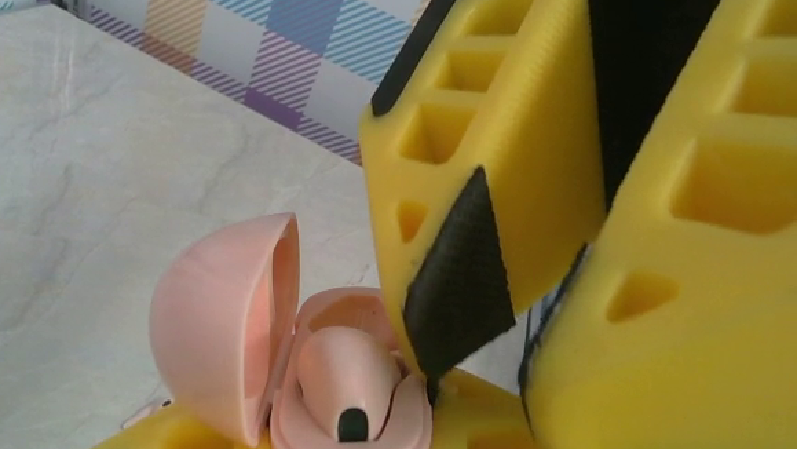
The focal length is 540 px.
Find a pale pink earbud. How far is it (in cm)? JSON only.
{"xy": [348, 375], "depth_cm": 6.4}
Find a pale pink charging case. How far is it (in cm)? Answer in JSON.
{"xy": [229, 335], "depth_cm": 5.9}
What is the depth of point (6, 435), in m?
0.310
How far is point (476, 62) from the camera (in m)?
0.082
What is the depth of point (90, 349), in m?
0.369
